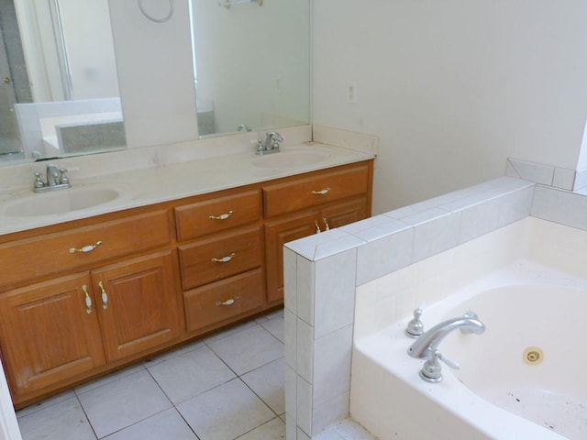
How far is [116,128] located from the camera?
2.21 meters

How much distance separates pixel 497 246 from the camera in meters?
1.79

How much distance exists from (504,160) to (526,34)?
497 millimetres

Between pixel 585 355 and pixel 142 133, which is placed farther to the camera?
pixel 142 133

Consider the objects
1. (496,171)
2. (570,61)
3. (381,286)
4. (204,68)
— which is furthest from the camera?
(204,68)

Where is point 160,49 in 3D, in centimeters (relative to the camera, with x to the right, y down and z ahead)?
(-64, -83, 224)

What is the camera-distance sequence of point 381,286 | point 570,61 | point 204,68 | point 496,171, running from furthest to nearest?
point 204,68 > point 496,171 > point 570,61 > point 381,286

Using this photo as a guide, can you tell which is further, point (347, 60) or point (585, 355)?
point (347, 60)

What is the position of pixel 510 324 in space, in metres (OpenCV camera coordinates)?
(0.80, 0.38, 1.71)

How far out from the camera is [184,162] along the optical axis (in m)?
2.41

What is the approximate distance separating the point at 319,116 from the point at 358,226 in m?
1.52

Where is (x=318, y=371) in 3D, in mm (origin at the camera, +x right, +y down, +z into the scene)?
(72, 436, 1327)

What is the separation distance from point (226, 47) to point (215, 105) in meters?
0.33

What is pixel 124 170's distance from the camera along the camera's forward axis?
2.24 meters

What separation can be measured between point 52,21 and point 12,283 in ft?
3.63

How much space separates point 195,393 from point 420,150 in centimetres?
152

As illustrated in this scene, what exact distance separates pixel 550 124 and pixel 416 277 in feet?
2.80

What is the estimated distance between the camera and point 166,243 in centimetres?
195

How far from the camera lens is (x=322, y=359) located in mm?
1319

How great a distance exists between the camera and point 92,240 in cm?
175

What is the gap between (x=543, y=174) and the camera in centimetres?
184

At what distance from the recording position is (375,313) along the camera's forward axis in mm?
1402

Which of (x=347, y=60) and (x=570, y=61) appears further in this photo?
(x=347, y=60)
